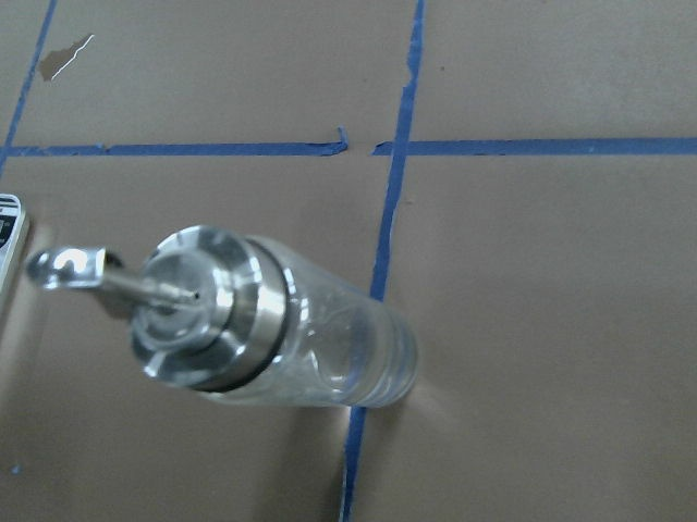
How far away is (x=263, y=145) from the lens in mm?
374

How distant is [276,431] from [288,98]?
23.6 cm

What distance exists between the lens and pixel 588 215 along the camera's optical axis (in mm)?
281

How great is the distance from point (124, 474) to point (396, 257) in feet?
0.778

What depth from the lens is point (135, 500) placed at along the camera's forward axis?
33.4 centimetres

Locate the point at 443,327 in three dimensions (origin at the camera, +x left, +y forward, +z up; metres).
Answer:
(-0.055, 0.293, -0.040)

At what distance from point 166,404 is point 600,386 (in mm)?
272

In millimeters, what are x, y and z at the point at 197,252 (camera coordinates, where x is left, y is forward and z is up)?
(46, 153, 2)

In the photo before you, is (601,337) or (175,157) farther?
(175,157)

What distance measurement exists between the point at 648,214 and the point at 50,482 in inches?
16.93

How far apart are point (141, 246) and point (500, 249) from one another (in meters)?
0.267

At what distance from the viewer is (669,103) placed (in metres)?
0.280

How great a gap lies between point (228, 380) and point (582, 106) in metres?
0.259

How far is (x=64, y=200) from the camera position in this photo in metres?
0.433

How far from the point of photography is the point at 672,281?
25.8 cm

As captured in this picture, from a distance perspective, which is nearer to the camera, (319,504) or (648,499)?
(648,499)

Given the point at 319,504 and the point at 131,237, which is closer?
the point at 319,504

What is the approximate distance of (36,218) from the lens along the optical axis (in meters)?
0.441

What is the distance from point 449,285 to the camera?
0.298 m

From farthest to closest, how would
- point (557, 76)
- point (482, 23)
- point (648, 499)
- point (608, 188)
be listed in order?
point (482, 23), point (557, 76), point (608, 188), point (648, 499)

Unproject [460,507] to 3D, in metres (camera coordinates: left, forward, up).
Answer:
(-0.058, 0.266, -0.131)

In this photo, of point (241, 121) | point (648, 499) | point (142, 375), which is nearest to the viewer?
point (648, 499)

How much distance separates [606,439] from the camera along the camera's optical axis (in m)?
0.251
